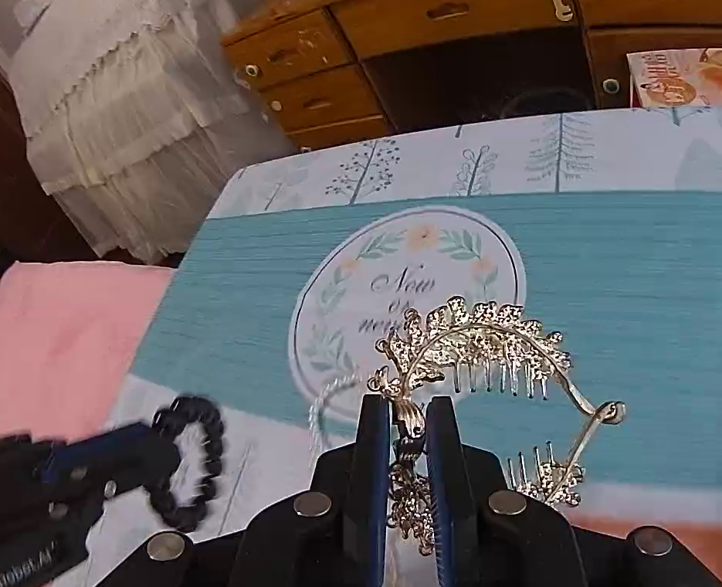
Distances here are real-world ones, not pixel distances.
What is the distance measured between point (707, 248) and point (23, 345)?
144.4 cm

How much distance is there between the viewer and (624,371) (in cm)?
25.4

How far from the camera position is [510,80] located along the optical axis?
88.4 cm

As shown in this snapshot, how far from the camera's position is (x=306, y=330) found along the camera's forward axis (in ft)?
1.32

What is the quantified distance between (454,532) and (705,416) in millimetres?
233

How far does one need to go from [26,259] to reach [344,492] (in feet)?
11.41

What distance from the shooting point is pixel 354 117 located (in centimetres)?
111.3

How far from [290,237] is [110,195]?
156.2 centimetres

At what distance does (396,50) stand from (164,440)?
0.94m

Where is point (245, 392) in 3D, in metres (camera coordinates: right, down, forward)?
(-0.101, 0.085, 0.395)

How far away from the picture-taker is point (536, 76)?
2.781 ft

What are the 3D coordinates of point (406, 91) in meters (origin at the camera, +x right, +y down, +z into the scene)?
(0.098, -0.465, 1.017)

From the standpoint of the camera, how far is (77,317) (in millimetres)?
956

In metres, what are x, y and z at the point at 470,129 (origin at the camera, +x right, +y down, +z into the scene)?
(0.111, -0.170, 0.460)

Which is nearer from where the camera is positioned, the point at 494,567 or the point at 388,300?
the point at 494,567

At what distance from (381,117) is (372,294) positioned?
2.671 ft

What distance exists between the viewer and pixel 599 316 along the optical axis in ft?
0.93

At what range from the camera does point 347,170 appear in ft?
1.69

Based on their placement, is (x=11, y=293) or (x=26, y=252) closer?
(x=11, y=293)

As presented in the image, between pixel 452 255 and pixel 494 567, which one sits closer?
pixel 494 567

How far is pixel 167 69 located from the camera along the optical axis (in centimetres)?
107.8

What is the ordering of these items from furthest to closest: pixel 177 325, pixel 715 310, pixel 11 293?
pixel 11 293
pixel 177 325
pixel 715 310

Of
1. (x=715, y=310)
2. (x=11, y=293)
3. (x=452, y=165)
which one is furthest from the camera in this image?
(x=11, y=293)
